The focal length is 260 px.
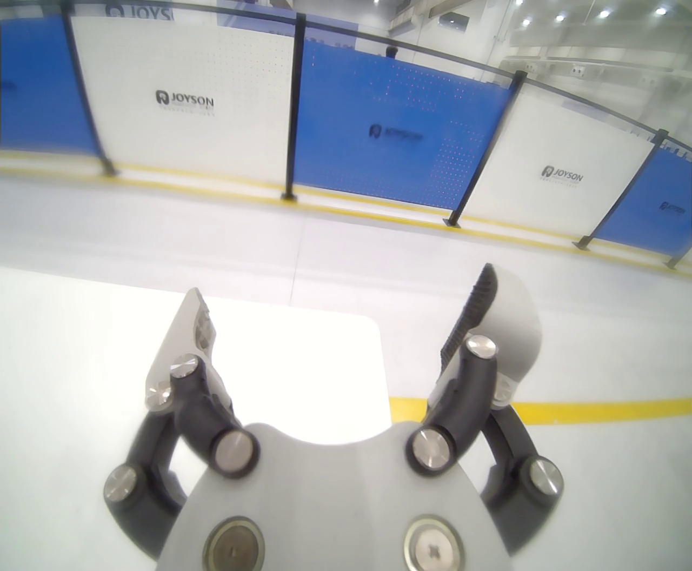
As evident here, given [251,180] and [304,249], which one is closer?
[304,249]

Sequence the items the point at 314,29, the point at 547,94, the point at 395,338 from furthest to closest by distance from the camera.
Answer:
the point at 547,94
the point at 314,29
the point at 395,338

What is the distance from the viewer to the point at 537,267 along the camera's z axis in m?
1.956

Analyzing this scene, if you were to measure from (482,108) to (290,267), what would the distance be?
1.704 m

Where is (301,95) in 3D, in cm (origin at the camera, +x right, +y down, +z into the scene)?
(-26.4, -119.3, 169.7)

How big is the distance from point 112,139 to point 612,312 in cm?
383.8

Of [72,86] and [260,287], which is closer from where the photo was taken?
[260,287]

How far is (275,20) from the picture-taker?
144.5 cm

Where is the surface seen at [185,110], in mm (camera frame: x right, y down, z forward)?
(-1085, -1144, 1742)

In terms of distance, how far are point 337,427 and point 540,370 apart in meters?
1.377

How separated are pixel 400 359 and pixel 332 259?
73.3 cm

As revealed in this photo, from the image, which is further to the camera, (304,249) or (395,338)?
(304,249)

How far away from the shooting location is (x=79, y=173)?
6.170ft

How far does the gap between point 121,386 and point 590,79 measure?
295.0 centimetres

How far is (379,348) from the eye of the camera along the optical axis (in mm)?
448

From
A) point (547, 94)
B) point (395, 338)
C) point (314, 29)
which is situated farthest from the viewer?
point (547, 94)

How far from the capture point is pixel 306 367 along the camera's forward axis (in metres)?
0.400

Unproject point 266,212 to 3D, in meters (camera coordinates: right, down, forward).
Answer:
(-0.548, -0.451, 1.887)

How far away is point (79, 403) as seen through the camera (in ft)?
1.006

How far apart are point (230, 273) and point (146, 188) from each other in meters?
1.147

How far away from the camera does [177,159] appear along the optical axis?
6.463 ft

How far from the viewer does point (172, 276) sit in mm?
1336

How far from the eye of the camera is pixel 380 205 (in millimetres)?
2218
